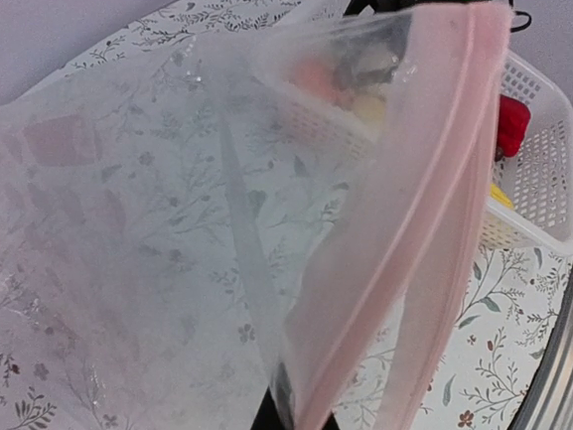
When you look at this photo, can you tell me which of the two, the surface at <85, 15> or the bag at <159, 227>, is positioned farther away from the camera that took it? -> the surface at <85, 15>
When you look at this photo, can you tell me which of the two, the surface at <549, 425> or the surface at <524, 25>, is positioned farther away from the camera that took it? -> the surface at <524, 25>
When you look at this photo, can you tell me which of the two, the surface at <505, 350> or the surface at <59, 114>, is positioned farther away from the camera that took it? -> the surface at <59, 114>
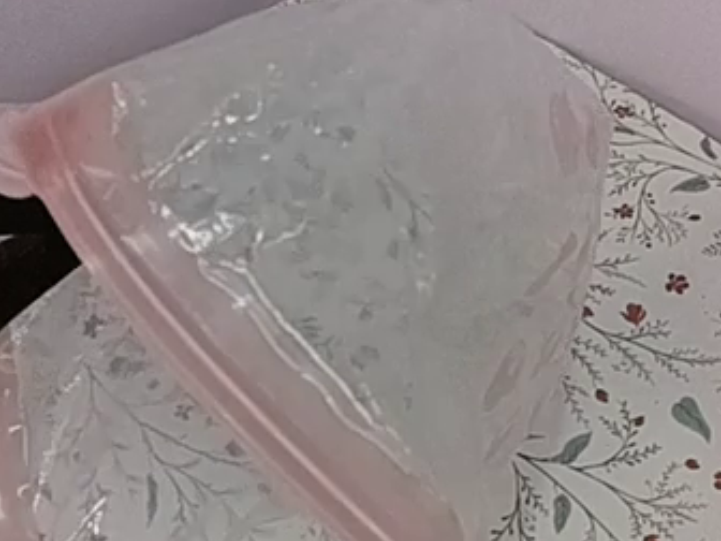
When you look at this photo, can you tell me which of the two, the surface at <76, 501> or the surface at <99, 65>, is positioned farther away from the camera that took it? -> the surface at <99, 65>
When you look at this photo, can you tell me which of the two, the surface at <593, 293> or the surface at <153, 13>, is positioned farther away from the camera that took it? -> the surface at <153, 13>
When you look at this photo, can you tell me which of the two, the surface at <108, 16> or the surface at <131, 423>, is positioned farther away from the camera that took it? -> the surface at <108, 16>
